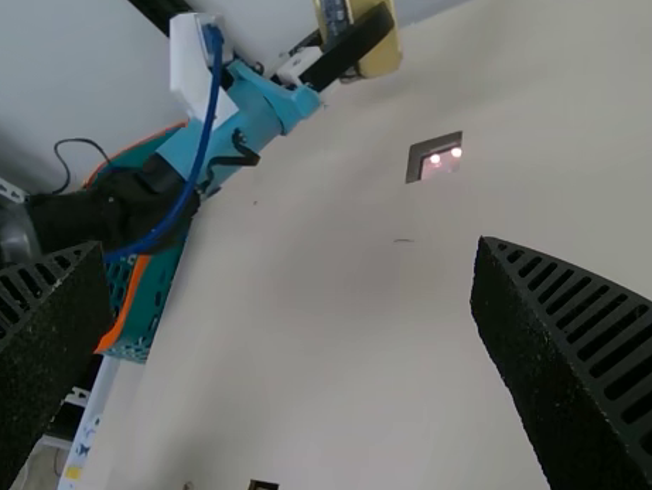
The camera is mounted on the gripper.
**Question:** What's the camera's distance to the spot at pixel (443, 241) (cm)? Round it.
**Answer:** 52cm

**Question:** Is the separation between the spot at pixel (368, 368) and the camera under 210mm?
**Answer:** nope

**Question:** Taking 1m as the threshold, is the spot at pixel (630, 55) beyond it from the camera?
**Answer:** nope

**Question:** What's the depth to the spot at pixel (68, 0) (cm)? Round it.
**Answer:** 85cm

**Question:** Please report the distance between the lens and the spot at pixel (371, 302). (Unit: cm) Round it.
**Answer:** 54cm

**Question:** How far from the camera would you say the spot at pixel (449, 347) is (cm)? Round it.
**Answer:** 47cm

